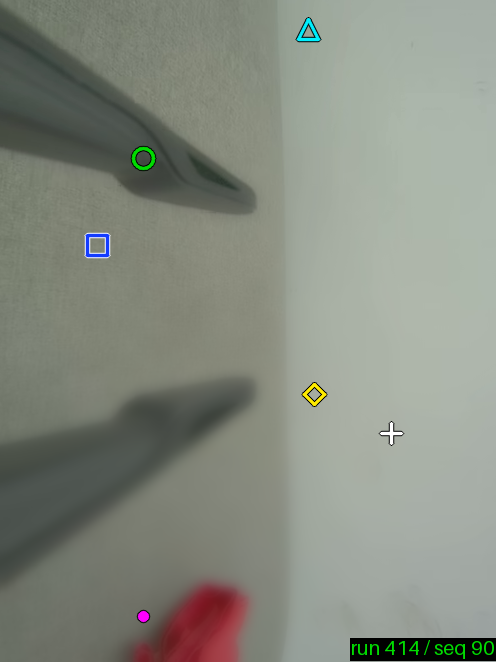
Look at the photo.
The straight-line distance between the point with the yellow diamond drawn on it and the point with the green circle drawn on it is 0.599 metres.
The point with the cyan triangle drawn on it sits 0.691 metres from the camera.
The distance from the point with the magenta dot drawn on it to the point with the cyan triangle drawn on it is 0.852 metres.
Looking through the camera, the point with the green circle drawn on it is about 0.072 metres away.
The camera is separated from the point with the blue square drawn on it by 0.248 metres.
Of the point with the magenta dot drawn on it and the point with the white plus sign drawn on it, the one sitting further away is the point with the white plus sign drawn on it.
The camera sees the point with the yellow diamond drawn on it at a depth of 0.645 metres.
